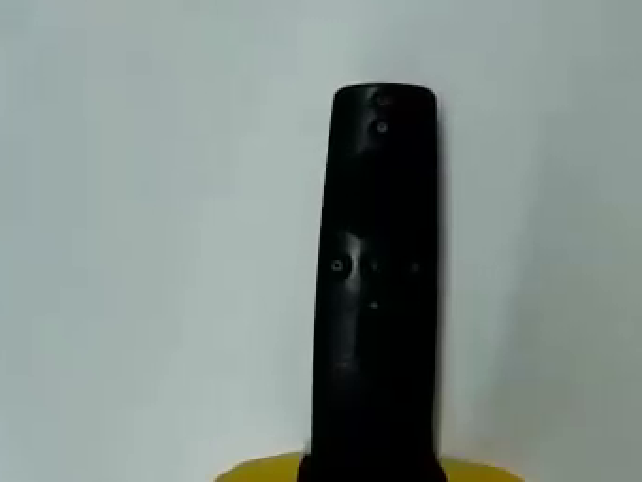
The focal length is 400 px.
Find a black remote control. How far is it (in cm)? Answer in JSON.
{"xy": [369, 475], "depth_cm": 10.3}
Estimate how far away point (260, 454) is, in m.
0.124
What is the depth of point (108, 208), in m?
0.145
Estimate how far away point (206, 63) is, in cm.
15.5
